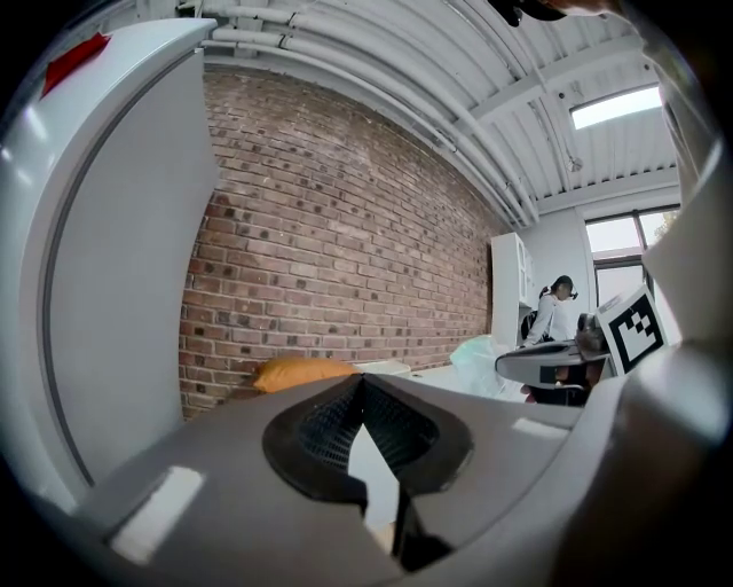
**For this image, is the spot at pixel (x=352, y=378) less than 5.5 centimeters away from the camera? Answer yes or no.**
no

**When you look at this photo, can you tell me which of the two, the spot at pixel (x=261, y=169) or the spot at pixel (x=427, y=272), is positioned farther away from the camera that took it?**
the spot at pixel (x=427, y=272)

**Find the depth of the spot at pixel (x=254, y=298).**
61 centimeters

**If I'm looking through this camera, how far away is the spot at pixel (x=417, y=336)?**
103 centimeters

